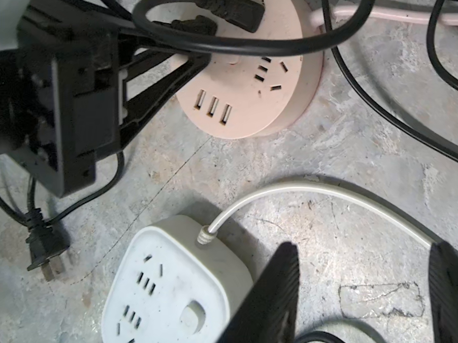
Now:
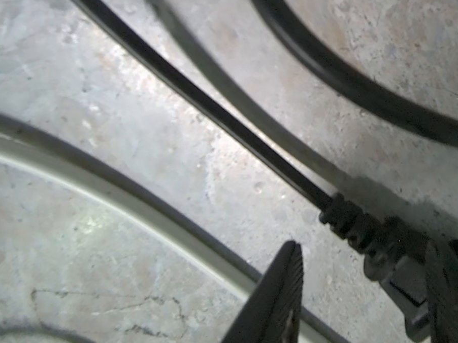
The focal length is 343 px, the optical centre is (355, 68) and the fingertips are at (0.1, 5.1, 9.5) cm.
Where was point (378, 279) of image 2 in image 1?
out of view
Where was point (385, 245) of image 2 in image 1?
out of view
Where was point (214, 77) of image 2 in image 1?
[422, 136]
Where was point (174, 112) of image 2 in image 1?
[406, 159]
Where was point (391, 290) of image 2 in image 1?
out of view
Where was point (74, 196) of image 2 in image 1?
[362, 216]
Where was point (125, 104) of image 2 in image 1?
[384, 160]
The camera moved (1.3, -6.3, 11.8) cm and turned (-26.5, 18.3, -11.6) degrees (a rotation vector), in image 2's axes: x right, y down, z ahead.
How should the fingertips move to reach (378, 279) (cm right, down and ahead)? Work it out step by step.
Match in image 1: out of view, so can't triangulate
Estimated depth ≈ 10.4 cm
Right of the camera ≈ 0.7 cm
Down from the camera ≈ 6.0 cm
From the fingertips = (right, down, depth) - fingertips = (0.7, 6.0, 10.4) - (0.1, 5.1, 9.5) = (0.6, 0.9, 0.9) cm
Would the fingertips close on that exact spot? maybe
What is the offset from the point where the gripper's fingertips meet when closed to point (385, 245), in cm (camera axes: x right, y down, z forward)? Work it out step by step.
Match in image 1: out of view, so can't triangulate
Estimated depth ≈ 10.2 cm
Right of the camera ≈ 0.9 cm
Down from the camera ≈ 4.9 cm
From the fingertips = (right, down, depth) - fingertips = (0.9, 4.9, 10.2) - (0.1, 5.1, 9.5) = (0.8, -0.2, 0.7) cm
Would the fingertips close on that exact spot? maybe
